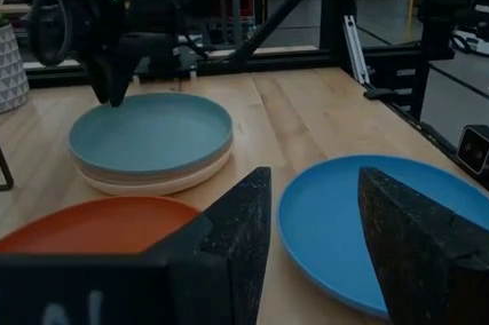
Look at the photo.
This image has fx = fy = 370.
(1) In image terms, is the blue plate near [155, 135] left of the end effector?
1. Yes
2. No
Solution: 1
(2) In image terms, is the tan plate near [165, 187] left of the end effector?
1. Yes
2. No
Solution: 1
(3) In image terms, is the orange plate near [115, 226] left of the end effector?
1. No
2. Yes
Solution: 2
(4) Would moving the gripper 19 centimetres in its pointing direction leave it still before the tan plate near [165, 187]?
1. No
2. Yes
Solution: 2
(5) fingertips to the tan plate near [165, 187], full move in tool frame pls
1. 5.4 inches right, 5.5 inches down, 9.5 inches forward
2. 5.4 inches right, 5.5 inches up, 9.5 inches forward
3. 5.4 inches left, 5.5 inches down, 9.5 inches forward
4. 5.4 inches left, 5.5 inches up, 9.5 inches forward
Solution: 3
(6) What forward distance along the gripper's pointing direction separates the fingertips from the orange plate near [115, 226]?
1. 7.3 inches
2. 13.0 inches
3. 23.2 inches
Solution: 1
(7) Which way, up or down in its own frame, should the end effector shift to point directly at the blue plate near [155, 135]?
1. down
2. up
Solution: 1
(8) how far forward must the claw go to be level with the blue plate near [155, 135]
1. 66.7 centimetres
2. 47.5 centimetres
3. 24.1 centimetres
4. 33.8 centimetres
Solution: 4
